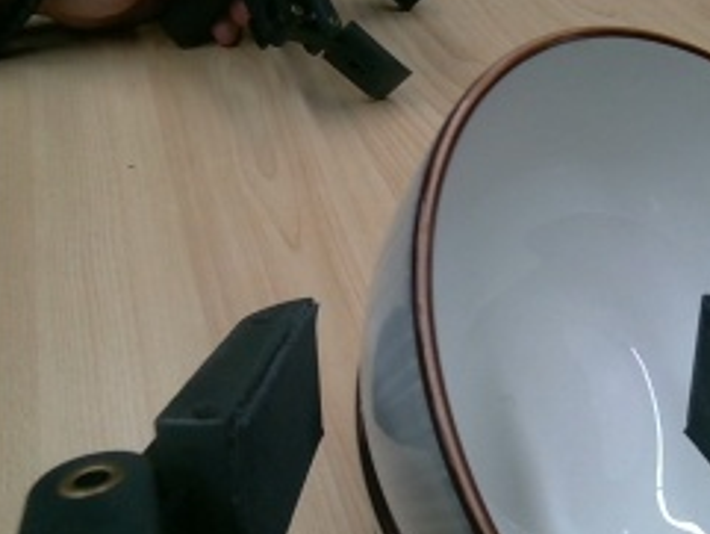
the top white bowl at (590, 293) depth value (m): 0.148
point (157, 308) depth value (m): 0.265
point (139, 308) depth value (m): 0.266
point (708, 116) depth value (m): 0.131
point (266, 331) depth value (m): 0.088
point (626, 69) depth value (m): 0.126
